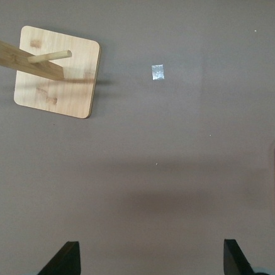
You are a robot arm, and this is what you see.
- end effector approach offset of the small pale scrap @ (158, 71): 36 cm
